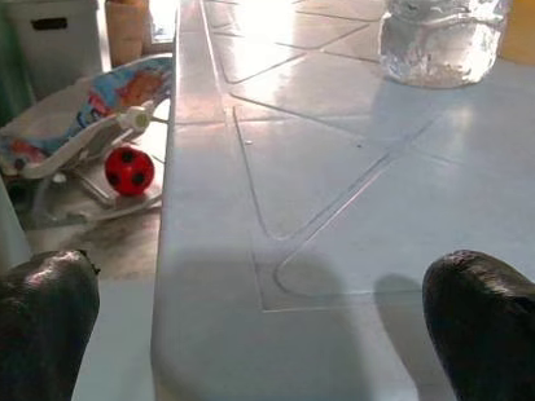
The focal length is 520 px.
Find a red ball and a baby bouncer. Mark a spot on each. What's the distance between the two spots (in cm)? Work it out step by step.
Red ball: pixel (131, 173), depth ≈ 134.8 cm
Baby bouncer: pixel (109, 96), depth ≈ 139.3 cm
Difference in the image plane ≈ 22.8 cm
Depth difference = 139.3 - 134.8 = 4.5 cm
Straight-line distance = sqrt(difference in the image plane^2 + depth difference^2) = sqrt(22.8^2 + 4.5^2) = 23.2 cm
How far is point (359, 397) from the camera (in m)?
0.12
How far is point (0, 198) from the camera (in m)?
0.99
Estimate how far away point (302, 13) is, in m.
0.46
